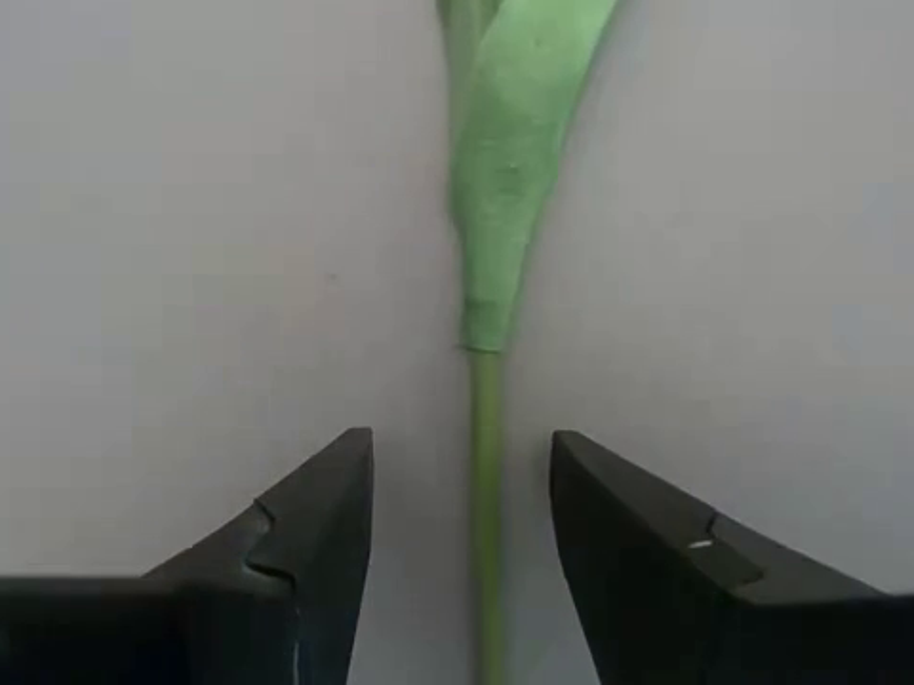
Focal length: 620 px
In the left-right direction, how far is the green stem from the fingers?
0.3 cm right

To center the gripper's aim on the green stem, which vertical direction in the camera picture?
Up

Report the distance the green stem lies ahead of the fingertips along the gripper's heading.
0.5 cm

